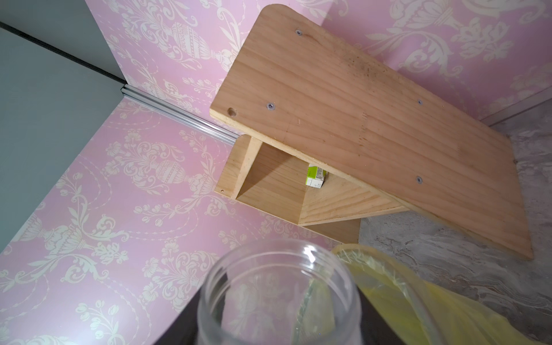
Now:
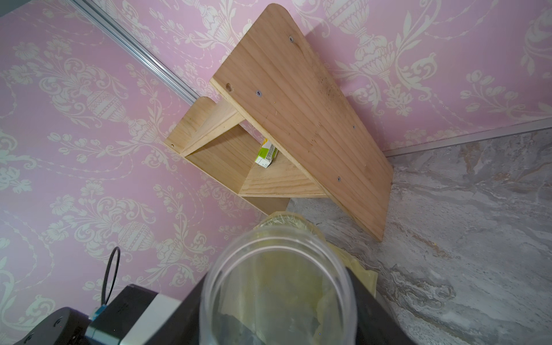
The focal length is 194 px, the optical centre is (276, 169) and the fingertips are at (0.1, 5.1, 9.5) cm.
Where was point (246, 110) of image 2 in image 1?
[259, 131]
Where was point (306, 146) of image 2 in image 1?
[354, 149]
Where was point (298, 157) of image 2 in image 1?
[344, 167]
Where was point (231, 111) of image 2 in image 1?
[250, 138]
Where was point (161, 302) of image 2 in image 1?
out of view
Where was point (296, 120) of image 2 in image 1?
[330, 121]
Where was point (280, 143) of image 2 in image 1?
[313, 156]
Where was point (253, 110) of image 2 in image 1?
[268, 127]
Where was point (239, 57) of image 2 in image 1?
[238, 75]
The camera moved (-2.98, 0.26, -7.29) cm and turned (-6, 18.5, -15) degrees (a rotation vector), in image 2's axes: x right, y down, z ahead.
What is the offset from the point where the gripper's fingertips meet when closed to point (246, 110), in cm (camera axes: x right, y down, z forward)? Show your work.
In image 1: (259, 131)
Lens distortion: small
Corrected for the turn = (259, 131) rotated by (6, -18.5, 15) degrees = (206, 93)
Shift in x = 206 − 246 = -40 px
Pixels from centre = 206 − 276 = -70 px
Depth = (focal length × move right − pixels from centre × move ahead) / shift = (194 × (-2.98) − (-70) × (-7.29)) / (-40) = (-578.12 − 510.3) / (-40) = -1088.42 / (-40) = 27.2 cm
Right of the camera ≈ -4.2 cm
Down from the camera ≈ -7.7 cm
From the fingertips = (right, down, depth) − fingertips = (-4.2, -7.7, 27.2) − (0.1, 5.1, 9.5) = (-4.3, -12.8, 17.7) cm
Between the fingers? no
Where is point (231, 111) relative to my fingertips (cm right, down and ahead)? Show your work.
In image 1: (250, 138)
Lens distortion: small
Corrected for the turn = (250, 138) rotated by (6, -18.5, 15) degrees = (193, 97)
Shift in x = 193 − 231 = -38 px
Pixels from centre = 193 − 276 = -83 px
Depth = (focal length × move right − pixels from centre × move ahead) / shift = (194 × (-2.98) − (-83) × (-7.29)) / (-38) = (-578.12 − 605.07) / (-38) = -1183.19 / (-38) = 31.1 cm
Right of the camera ≈ -7.3 cm
Down from the camera ≈ -8.7 cm
From the fingertips = (right, down, depth) − fingertips = (-7.3, -8.7, 31.1) − (0.1, 5.1, 9.5) = (-7.4, -13.8, 21.6) cm
Between the fingers? no
